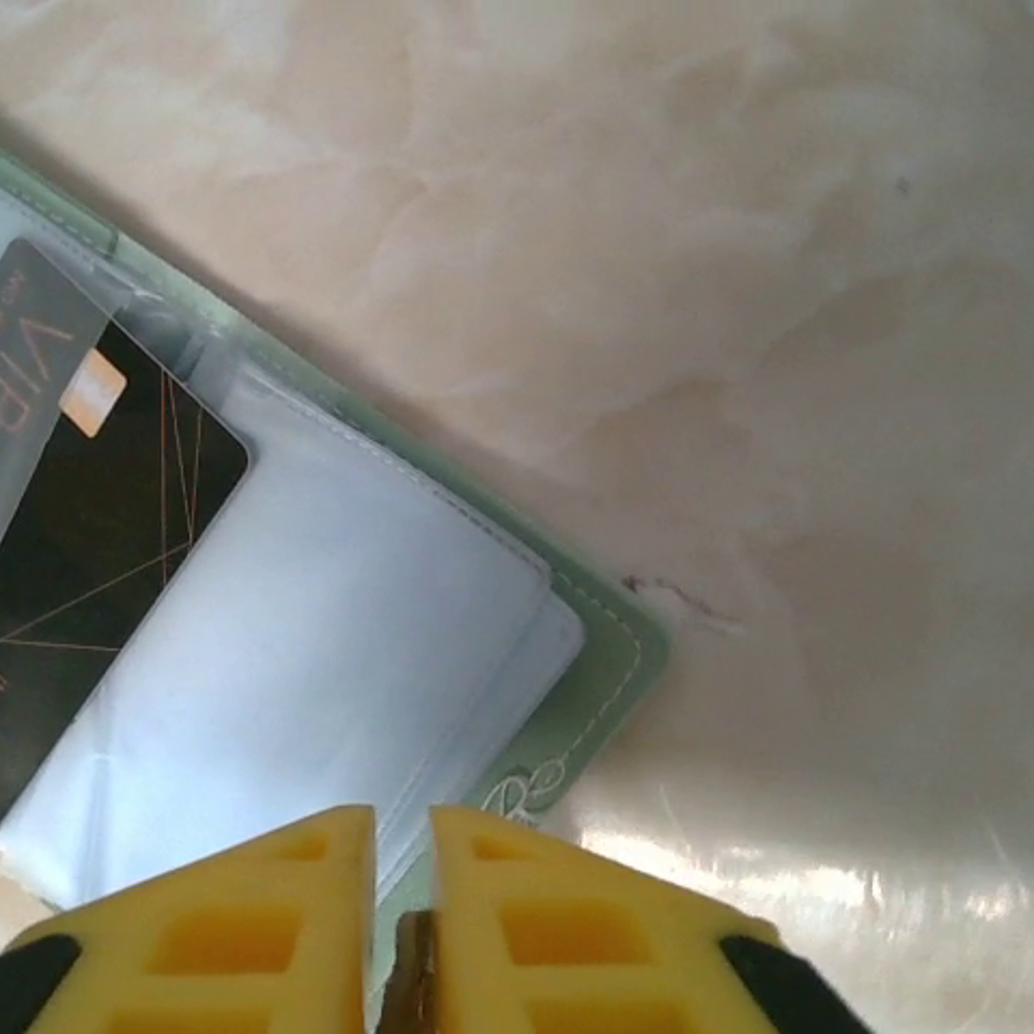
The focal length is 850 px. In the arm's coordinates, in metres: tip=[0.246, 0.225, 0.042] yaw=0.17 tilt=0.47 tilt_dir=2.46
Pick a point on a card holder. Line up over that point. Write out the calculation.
Card holder: at (358, 625)
Going straight down, the gripper lands at: (474, 745)
Error right in the image ≈ -0.016 m
Error up in the image ≈ 0.017 m
Image right, in the arm's axes = (cos(yaw), sin(yaw)) = (cos(0.17), sin(0.17)) = (0.986, 0.169)
Image up, in the arm's axes = (-sin(yaw), cos(yaw)) = (-0.169, 0.986)
Move = error right × image right + error up × image up = -0.016 × (0.986, 0.169) + 0.017 × (-0.169, 0.986) = (-0.019, 0.014) m
Goal = tip + move = (0.246, 0.225) + (-0.019, 0.014) = (0.227, 0.239) m
Distance to move = √((-0.019)² + 0.014²) = 0.024 m
Lined up to begin with (within 0.02 m)? 0.024 ≥ 0.02, so no
